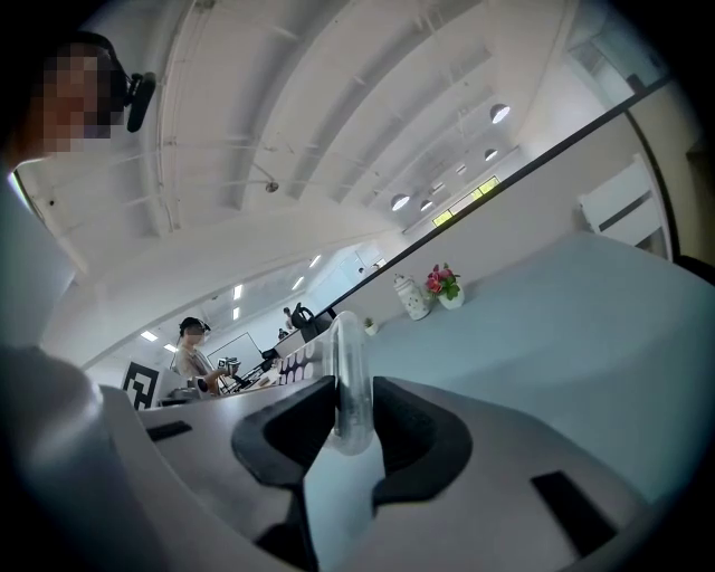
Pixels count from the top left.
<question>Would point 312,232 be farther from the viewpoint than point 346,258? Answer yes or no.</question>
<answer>No</answer>
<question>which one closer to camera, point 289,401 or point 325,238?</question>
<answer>Point 289,401</answer>
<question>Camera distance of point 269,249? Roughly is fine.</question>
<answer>~273 centimeters</answer>
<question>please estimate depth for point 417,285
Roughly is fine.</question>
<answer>~62 centimeters</answer>
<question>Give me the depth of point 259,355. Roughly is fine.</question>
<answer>~359 centimeters</answer>
